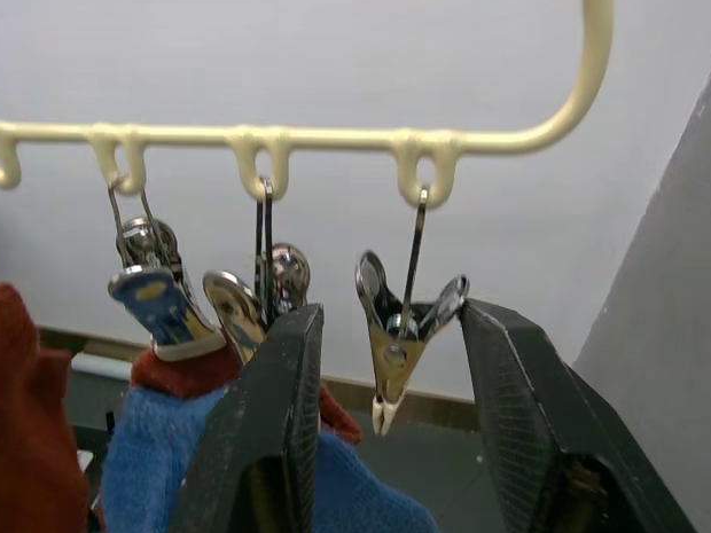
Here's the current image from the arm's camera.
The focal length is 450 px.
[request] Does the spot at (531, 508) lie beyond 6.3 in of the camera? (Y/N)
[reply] N.
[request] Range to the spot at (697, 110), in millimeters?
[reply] 685 mm.
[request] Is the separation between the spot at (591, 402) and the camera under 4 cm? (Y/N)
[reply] N.
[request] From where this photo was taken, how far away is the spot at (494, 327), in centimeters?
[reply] 8.5 cm.
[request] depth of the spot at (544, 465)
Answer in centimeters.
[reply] 6.3 cm.
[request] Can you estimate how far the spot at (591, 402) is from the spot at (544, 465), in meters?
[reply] 0.013 m.
